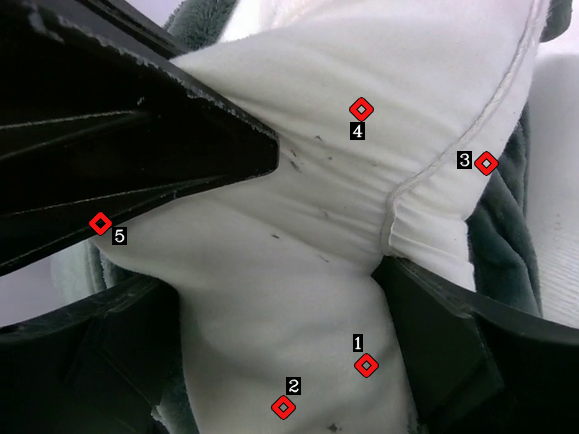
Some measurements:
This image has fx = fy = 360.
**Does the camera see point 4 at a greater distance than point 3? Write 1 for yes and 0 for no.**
0

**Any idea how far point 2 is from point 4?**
That's roughly 3.6 inches.

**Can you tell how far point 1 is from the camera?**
It's 4.5 inches away.

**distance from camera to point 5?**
3.2 inches or so.

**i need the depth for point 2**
4.3 inches or so.

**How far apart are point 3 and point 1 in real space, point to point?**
3.2 inches or so.

